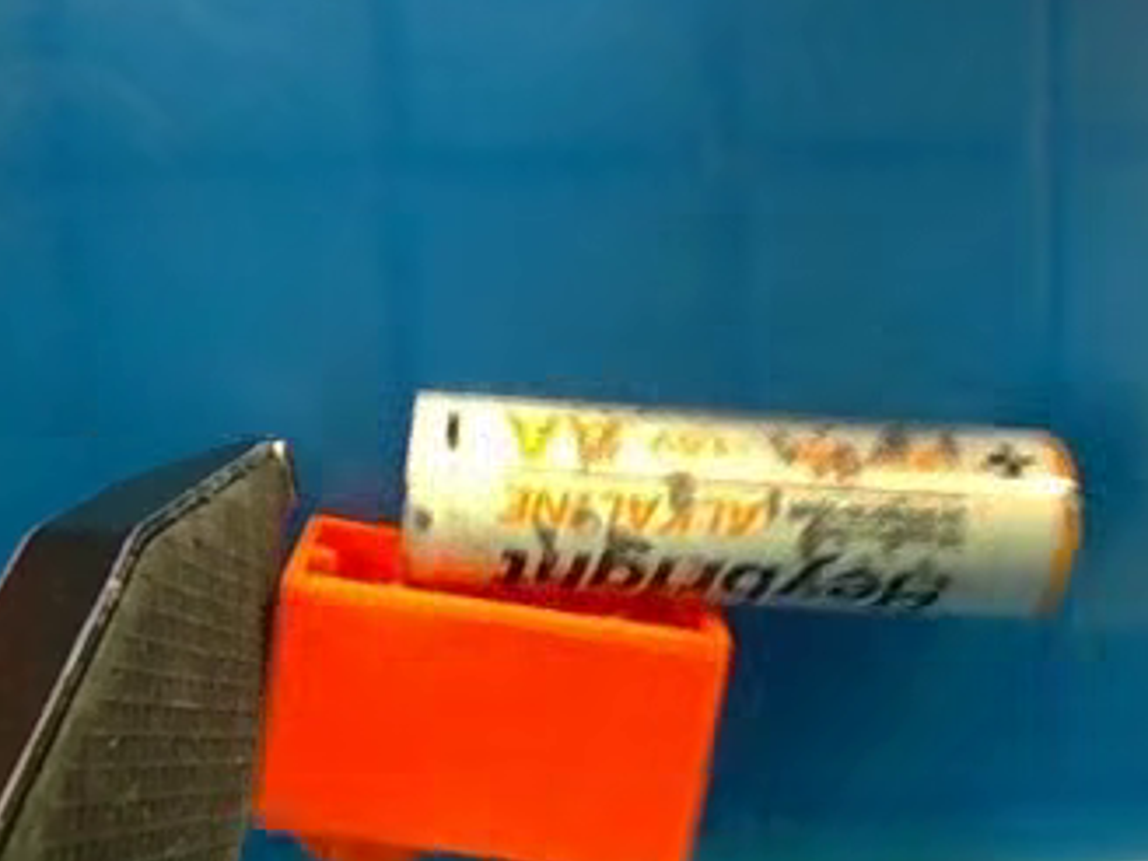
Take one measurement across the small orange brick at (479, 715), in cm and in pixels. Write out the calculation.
Real size ≈ 3.1 cm
Endpoints: (271, 681), (713, 754)
Apparent size = √((713 − 271)² + (754 − 681)²) = 448 px
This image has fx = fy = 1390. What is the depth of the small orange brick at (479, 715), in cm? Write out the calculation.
Depth = focal length × real size / apparent size = 1390 × 3.1 / 448 = 9.6 cm
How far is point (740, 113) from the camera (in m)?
0.107
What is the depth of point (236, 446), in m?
0.103
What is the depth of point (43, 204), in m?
0.104
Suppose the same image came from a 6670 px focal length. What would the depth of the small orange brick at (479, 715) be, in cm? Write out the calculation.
Depth = focal length × real size / apparent size = 6670 × 3.1 / 448 = 46.2 cm
